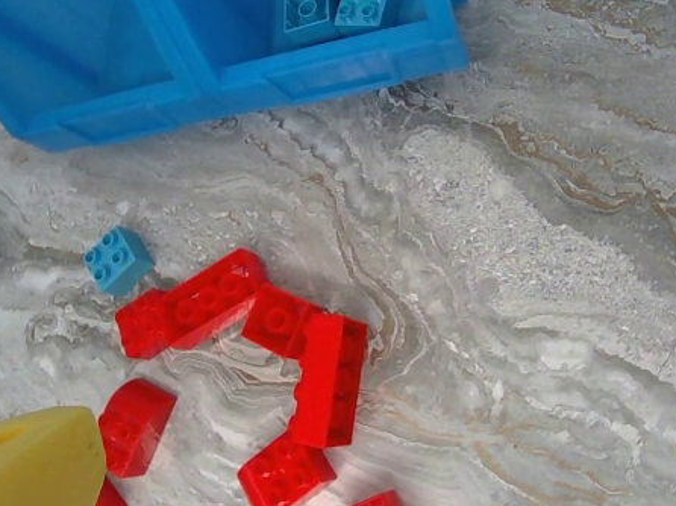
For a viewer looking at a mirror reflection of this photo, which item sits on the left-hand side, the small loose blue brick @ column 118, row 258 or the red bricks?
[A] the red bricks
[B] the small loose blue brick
A

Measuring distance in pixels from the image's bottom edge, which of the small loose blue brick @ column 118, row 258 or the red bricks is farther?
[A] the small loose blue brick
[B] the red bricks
A

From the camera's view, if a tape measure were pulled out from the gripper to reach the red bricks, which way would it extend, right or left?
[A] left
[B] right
A

